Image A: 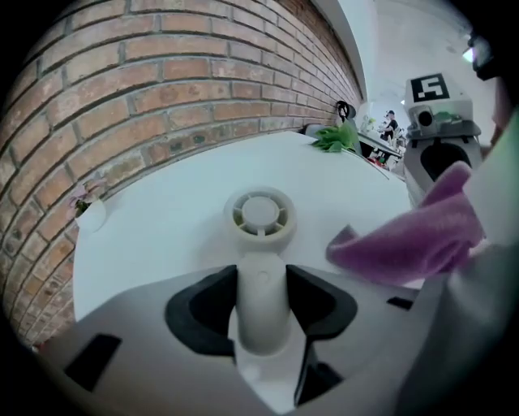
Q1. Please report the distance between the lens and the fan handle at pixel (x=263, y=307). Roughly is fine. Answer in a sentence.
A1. Its depth is about 7 cm.

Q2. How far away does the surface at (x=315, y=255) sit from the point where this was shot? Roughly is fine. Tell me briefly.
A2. 13 cm, roughly.

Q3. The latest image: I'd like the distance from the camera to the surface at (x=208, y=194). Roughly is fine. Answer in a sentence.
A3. It's about 19 cm away.

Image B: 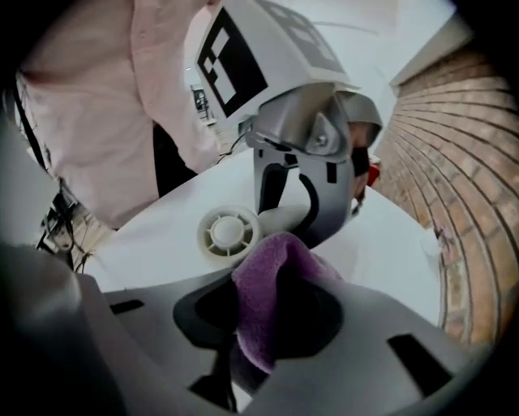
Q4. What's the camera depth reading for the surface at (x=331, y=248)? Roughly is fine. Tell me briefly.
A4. 16 cm, roughly.

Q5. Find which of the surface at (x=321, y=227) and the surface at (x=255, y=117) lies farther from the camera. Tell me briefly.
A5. The surface at (x=321, y=227), I'd say.

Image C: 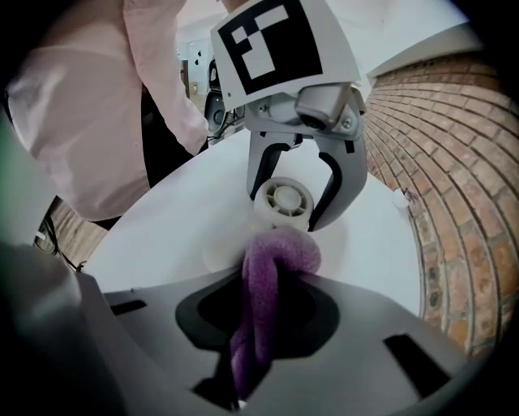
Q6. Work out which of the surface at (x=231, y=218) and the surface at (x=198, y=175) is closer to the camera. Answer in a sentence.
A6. The surface at (x=231, y=218) is nearer.

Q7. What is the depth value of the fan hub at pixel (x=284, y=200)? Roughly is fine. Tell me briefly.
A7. Around 14 cm.

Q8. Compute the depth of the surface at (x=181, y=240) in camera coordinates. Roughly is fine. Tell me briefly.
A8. About 12 cm from the camera.

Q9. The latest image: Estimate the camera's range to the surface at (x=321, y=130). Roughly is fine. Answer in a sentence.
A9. The depth is 8 cm.

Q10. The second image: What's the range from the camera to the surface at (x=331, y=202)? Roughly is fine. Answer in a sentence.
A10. It's about 9 cm away.

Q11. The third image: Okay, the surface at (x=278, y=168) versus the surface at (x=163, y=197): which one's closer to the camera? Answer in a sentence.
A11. That's the surface at (x=163, y=197).

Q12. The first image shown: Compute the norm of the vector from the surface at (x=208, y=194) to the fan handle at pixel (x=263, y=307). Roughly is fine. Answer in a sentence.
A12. That's roughly 17 cm.

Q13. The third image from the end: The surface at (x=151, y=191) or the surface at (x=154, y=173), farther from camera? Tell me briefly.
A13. The surface at (x=154, y=173).

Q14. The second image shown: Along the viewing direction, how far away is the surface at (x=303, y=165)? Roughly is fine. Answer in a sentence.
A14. Its depth is about 10 cm.

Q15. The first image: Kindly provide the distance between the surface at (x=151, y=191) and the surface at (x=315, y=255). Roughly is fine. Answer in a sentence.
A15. My estimate is 29 cm.

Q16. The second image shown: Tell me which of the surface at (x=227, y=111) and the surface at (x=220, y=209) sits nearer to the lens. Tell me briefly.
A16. The surface at (x=227, y=111), by the look of it.

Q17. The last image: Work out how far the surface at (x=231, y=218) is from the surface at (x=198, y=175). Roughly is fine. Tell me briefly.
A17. About 10 cm, straight-line.

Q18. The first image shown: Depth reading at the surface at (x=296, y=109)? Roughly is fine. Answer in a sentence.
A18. It's about 49 cm away.

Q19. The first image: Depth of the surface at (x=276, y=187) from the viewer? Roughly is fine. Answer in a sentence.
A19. The surface at (x=276, y=187) sits about 21 cm away.

